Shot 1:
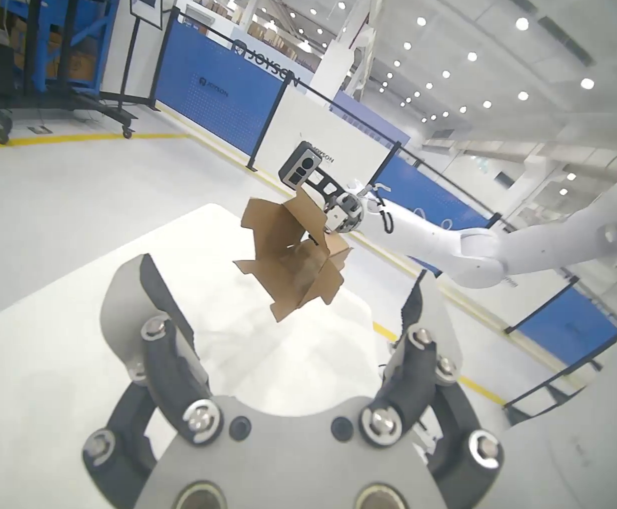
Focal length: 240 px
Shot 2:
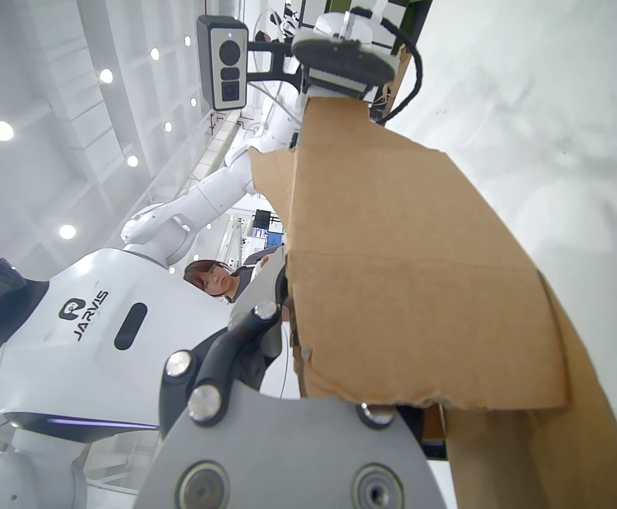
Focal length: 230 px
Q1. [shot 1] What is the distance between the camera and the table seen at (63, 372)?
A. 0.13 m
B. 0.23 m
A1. B

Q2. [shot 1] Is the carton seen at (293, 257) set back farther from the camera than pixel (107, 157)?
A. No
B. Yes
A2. A

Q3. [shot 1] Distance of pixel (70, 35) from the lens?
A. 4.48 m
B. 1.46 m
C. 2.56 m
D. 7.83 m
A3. B

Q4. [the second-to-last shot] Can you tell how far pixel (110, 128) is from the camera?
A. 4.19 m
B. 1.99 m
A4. B

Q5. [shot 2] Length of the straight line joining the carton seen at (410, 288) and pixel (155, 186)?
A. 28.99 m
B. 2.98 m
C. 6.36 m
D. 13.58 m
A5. C

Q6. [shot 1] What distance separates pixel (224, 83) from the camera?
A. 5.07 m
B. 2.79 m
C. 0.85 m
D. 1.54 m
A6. B

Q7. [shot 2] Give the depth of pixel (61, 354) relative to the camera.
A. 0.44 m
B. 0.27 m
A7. B

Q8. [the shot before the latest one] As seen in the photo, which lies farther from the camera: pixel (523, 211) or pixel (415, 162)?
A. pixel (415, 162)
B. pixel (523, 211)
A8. B

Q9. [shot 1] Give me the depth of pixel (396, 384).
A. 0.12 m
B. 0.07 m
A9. B

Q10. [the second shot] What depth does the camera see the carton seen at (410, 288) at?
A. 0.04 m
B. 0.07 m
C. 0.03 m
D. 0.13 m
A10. B

